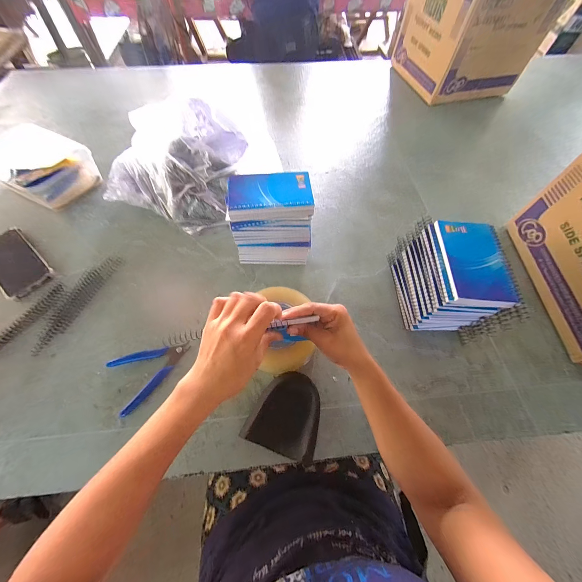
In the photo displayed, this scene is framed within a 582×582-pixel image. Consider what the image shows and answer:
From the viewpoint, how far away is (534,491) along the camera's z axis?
108.5 cm

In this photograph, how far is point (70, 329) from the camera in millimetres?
438

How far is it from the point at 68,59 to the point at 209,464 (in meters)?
2.731

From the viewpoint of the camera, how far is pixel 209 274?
0.492 metres

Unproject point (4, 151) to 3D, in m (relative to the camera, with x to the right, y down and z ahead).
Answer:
(-0.635, -0.308, 0.556)

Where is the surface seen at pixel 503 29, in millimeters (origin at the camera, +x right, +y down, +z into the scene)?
(617, -758, 728)

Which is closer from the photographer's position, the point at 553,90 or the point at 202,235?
the point at 202,235

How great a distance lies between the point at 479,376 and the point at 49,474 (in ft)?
2.108

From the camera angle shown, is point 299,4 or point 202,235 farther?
point 299,4

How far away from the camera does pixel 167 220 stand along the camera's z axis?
54.6 cm

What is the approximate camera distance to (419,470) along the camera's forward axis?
30.2 cm

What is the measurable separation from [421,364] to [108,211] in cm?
71.4

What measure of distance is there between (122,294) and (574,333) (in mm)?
777

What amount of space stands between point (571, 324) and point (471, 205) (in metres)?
0.319

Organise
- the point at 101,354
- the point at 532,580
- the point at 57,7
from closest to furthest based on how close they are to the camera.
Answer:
the point at 532,580 < the point at 101,354 < the point at 57,7

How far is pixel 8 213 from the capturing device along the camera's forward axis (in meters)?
0.575

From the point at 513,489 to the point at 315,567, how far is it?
4.478 feet

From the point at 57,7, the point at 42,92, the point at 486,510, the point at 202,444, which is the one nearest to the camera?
the point at 486,510

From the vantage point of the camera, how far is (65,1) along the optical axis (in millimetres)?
1422

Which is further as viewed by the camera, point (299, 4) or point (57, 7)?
point (57, 7)

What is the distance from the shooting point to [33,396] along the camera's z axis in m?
0.385

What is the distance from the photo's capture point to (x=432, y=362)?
41.2 cm

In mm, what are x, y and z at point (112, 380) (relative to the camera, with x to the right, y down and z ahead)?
(-283, 143, 398)
